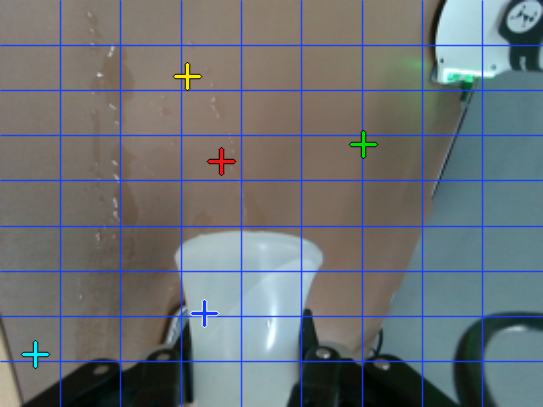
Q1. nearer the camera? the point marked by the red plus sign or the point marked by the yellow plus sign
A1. the point marked by the yellow plus sign

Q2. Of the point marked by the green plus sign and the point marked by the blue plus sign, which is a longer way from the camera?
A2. the point marked by the green plus sign

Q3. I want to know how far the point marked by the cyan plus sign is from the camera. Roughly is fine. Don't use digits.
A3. thirty-three centimetres

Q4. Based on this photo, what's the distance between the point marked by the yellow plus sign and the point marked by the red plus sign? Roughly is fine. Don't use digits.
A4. ten centimetres

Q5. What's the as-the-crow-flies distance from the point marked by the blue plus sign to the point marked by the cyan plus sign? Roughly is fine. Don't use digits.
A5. thirty-one centimetres

